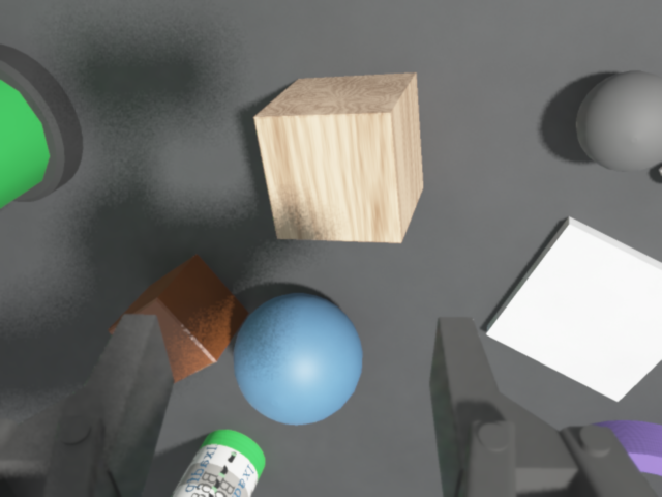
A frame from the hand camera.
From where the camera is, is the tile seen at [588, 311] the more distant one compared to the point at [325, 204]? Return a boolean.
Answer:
true
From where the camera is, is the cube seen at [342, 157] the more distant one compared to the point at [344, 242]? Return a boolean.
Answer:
false
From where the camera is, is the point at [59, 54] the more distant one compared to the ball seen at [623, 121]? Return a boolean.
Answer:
true
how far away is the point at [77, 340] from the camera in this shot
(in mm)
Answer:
458
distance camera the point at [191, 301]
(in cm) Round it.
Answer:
36
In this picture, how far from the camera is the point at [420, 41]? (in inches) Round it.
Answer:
11
